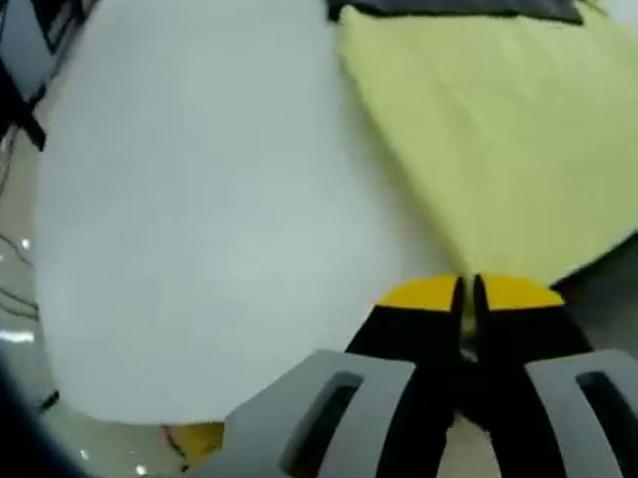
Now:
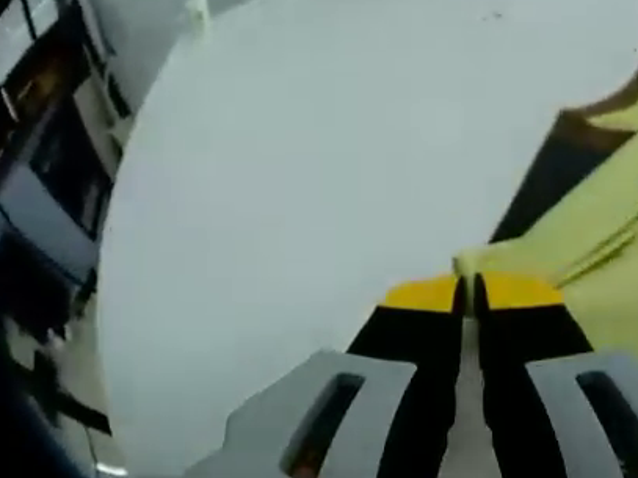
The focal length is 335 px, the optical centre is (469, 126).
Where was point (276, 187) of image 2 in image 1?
out of view
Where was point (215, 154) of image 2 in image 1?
out of view
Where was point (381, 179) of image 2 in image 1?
out of view
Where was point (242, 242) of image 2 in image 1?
out of view
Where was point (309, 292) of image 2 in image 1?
out of view
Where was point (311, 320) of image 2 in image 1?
out of view
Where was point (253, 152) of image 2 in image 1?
out of view
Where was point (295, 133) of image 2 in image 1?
out of view
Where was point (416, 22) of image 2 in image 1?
out of view
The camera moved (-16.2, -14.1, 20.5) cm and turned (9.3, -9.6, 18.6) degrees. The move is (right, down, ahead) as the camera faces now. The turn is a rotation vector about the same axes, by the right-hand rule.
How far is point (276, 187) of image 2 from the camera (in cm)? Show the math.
In image 1: out of view, so can't triangulate
Estimated depth ≈ 19.8 cm
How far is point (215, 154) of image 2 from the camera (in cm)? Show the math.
In image 1: out of view, so can't triangulate
Estimated depth ≈ 22.6 cm
